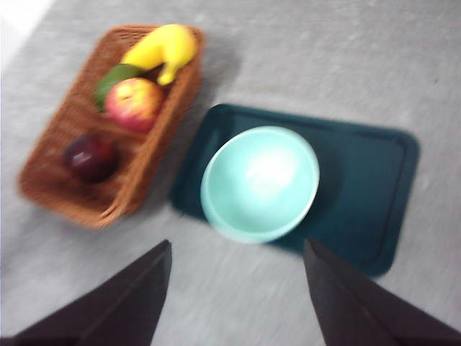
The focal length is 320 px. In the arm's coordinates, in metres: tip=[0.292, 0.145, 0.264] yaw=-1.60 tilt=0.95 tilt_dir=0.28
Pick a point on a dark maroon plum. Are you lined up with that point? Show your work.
Dark maroon plum: pixel (91, 158)
Going straight down, the gripper lands at: (328, 315)
Offset right in the picture ≈ -0.268 m
Offset up in the picture ≈ 0.186 m
Picture right, in the arm's axes = (cos(yaw), sin(yaw)) = (cos(-1.60), sin(-1.60)) = (-0.029, -1.000)
Picture up, in the arm's axes = (-sin(yaw), cos(yaw)) = (1.000, -0.029)
Move = offset right × picture right + offset up × picture up = -0.268 × (-0.029, -1.000) + 0.186 × (1.000, -0.029) = (0.194, 0.263) m
Goal = tip + move = (0.292, 0.145) + (0.194, 0.263) = (0.486, 0.408) m
Distance to move = √(0.194² + 0.263²) = 0.327 m
Lined up (within 0.02 m)? 0.327 ≥ 0.02, so no
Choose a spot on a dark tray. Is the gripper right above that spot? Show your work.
Dark tray: pixel (378, 194)
Going straight down, the gripper lands at: (328, 315)
Offset right in the picture ≈ 0.067 m
Offset up in the picture ≈ 0.114 m
Picture right, in the arm's axes = (cos(yaw), sin(yaw)) = (cos(-1.60), sin(-1.60)) = (-0.029, -1.000)
Picture up, in the arm's axes = (-sin(yaw), cos(yaw)) = (1.000, -0.029)
Move = offset right × picture right + offset up × picture up = 0.067 × (-0.029, -1.000) + 0.114 × (1.000, -0.029) = (0.112, -0.070) m
Goal = tip + move = (0.292, 0.145) + (0.112, -0.070) = (0.404, 0.075) m
Distance to move = √(0.112² + (-0.070)²) = 0.132 m
Lined up (within 0.02 m)? 0.132 ≥ 0.02, so no
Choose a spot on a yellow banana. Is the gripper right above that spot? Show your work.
Yellow banana: pixel (160, 50)
Going straight down, the gripper lands at: (328, 315)
Offset right in the picture ≈ -0.168 m
Offset up in the picture ≈ 0.324 m
Picture right, in the arm's axes = (cos(yaw), sin(yaw)) = (cos(-1.60), sin(-1.60)) = (-0.029, -1.000)
Picture up, in the arm's axes = (-sin(yaw), cos(yaw)) = (1.000, -0.029)
Move = offset right × picture right + offset up × picture up = -0.168 × (-0.029, -1.000) + 0.324 × (1.000, -0.029) = (0.329, 0.159) m
Goal = tip + move = (0.292, 0.145) + (0.329, 0.159) = (0.621, 0.304) m
Distance to move = √(0.329² + 0.159²) = 0.365 m
Lined up (within 0.02 m)? 0.365 ≥ 0.02, so no
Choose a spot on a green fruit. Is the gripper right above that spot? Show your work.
Green fruit: pixel (114, 78)
Going straight down, the gripper lands at: (328, 315)
Offset right in the picture ≈ -0.241 m
Offset up in the picture ≈ 0.301 m
Picture right, in the arm's axes = (cos(yaw), sin(yaw)) = (cos(-1.60), sin(-1.60)) = (-0.029, -1.000)
Picture up, in the arm's axes = (-sin(yaw), cos(yaw)) = (1.000, -0.029)
Move = offset right × picture right + offset up × picture up = -0.241 × (-0.029, -1.000) + 0.301 × (1.000, -0.029) = (0.308, 0.232) m
Goal = tip + move = (0.292, 0.145) + (0.308, 0.232) = (0.600, 0.377) m
Distance to move = √(0.308² + 0.232²) = 0.386 m
Lined up (within 0.02 m)? 0.386 ≥ 0.02, so no
